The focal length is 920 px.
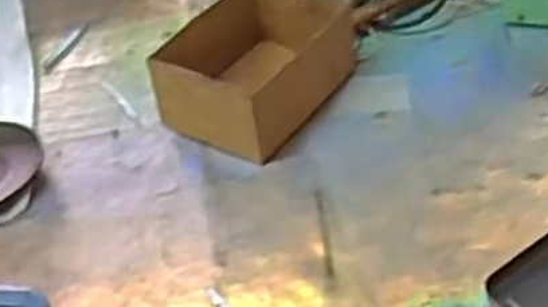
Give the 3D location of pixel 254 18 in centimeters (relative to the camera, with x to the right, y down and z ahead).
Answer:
(-1.9, -13.0, 87.2)

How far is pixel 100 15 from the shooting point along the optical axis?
1.006 metres

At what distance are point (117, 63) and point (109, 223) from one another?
0.230m

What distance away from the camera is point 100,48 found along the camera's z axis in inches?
36.80

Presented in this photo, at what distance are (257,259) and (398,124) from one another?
0.595ft

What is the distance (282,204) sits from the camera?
710mm

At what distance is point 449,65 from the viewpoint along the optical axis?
821 millimetres

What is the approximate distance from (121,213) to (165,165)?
0.198 ft

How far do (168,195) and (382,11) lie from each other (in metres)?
0.306

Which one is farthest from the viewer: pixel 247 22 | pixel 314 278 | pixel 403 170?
pixel 247 22

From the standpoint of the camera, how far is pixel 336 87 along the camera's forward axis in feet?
2.651

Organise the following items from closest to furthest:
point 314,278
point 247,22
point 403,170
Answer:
point 314,278 → point 403,170 → point 247,22

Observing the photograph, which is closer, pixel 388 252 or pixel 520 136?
pixel 388 252

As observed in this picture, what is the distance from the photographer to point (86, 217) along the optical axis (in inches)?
28.86

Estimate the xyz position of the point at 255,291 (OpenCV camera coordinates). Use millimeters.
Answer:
(-12, 96, 646)

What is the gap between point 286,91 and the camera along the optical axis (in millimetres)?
744

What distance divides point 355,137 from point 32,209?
268 mm

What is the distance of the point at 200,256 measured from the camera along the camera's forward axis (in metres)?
0.677

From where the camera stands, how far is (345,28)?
80.1 cm

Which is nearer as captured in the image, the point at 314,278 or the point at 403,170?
the point at 314,278

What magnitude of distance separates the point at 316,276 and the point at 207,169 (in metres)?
0.151

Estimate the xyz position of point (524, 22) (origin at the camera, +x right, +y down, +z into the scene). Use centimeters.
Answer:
(23.7, -12.4, 85.3)
